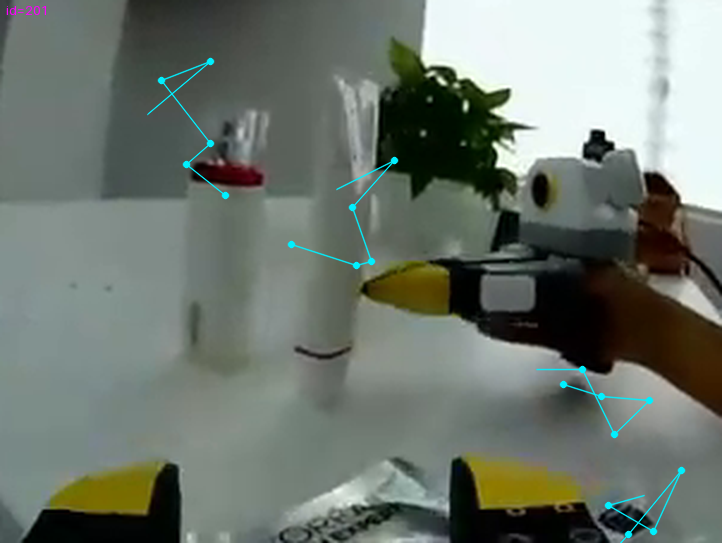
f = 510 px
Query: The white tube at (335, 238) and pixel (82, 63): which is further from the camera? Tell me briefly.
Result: I think pixel (82, 63).
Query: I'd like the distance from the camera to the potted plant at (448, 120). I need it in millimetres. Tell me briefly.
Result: Around 864 millimetres.
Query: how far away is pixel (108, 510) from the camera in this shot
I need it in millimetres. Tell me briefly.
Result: Approximately 79 millimetres.
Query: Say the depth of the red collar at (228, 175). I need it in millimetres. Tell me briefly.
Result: Around 287 millimetres.
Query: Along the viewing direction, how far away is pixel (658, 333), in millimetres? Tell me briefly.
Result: That's 289 millimetres.
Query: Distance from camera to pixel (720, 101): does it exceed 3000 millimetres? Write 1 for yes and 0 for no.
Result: 0
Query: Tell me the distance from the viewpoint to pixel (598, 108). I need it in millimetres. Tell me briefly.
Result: 1950 millimetres from the camera.
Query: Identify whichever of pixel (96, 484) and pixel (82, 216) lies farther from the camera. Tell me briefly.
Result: That would be pixel (82, 216).
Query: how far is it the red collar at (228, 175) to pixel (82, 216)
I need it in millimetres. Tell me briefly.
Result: Approximately 627 millimetres.
